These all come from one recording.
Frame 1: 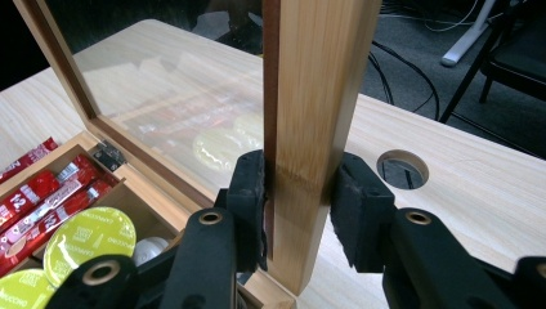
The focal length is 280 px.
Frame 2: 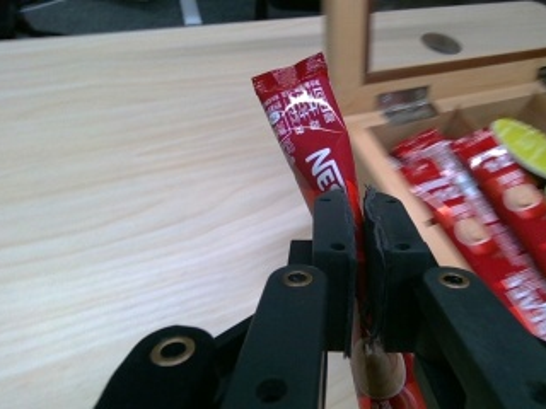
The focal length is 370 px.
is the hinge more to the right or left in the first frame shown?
Left
